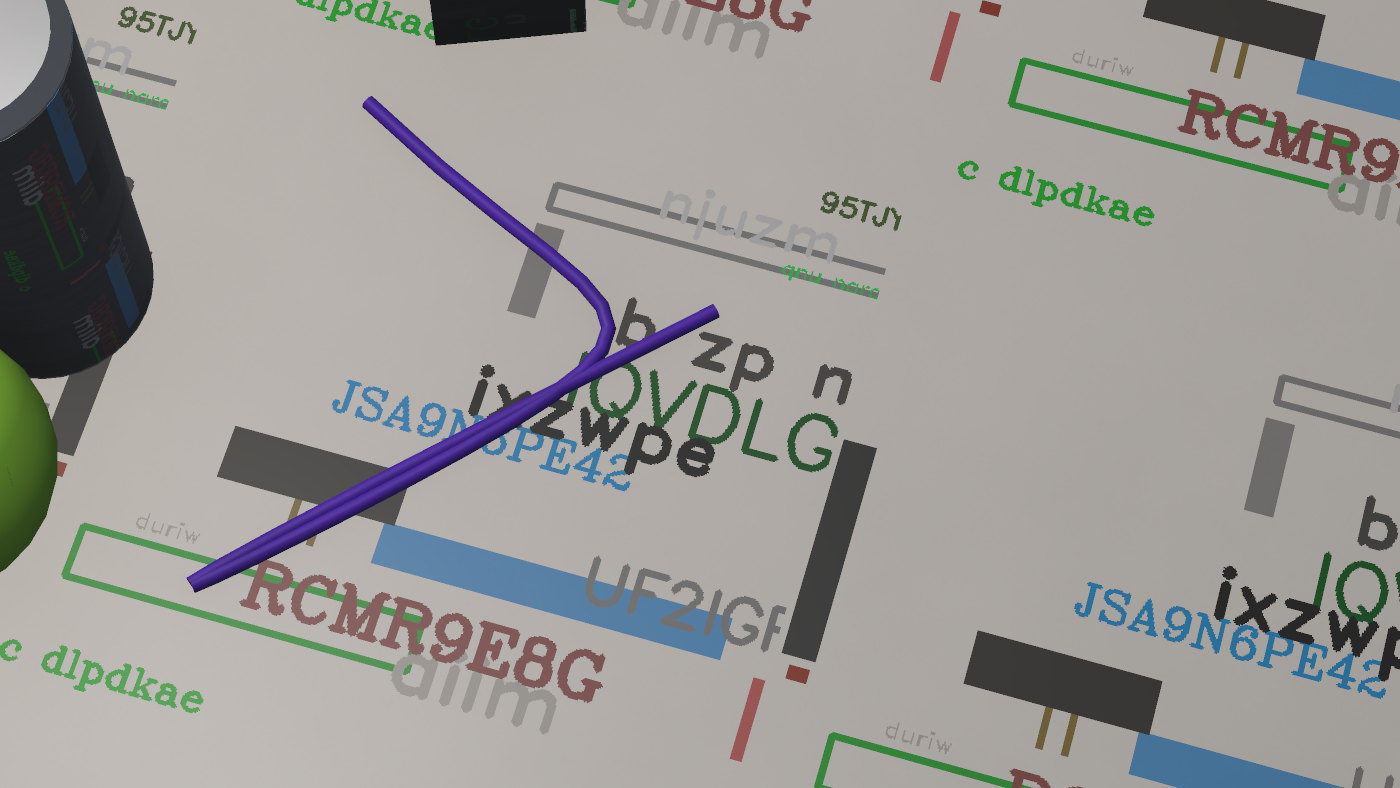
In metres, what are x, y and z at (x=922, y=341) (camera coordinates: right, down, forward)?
(0.056, -0.013, 0.837)

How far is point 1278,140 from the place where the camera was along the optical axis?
860mm

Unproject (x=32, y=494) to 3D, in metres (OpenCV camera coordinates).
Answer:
(-0.157, 0.024, 0.778)

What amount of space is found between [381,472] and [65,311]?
0.284ft

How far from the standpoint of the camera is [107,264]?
0.792m

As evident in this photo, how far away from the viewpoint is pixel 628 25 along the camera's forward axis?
2.856 ft

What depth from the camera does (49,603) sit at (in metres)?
0.808

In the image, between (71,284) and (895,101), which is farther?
(895,101)

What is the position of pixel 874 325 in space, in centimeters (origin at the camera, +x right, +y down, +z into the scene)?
(4.4, -1.7, 83.9)

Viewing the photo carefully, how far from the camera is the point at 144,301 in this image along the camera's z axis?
829mm

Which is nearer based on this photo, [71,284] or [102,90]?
[71,284]

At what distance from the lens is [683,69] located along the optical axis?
34.08 inches

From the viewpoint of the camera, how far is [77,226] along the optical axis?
76.5cm

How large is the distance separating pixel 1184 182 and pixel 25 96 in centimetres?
30.6

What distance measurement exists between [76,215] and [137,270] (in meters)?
0.056

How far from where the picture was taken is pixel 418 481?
2.687 ft

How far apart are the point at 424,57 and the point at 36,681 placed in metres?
0.192

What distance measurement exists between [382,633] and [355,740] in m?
0.028

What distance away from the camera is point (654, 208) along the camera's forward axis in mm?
850

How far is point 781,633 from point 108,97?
22.7 centimetres
